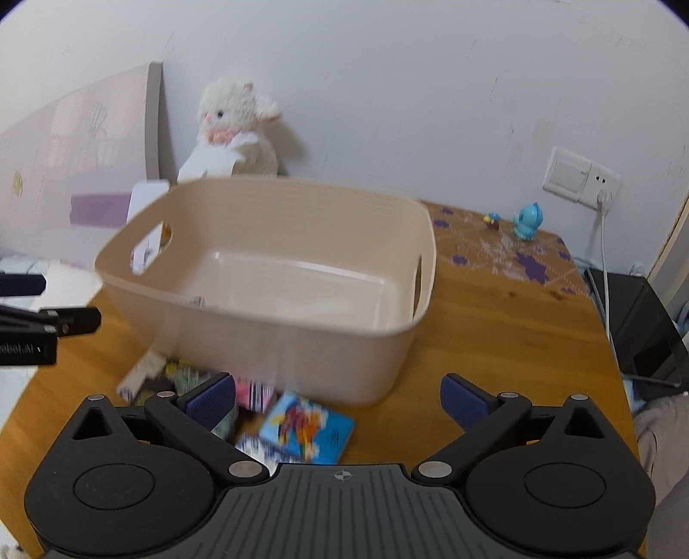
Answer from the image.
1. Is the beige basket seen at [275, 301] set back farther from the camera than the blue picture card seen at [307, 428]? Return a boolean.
True
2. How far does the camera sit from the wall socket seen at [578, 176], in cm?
Looks like 46 centimeters.
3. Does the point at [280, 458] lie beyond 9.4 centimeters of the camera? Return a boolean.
True
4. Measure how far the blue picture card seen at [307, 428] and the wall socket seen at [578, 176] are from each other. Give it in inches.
25 inches or so.
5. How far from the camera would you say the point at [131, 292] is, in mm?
Looks like 212 millimeters.
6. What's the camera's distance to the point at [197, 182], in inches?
That's 14 inches.
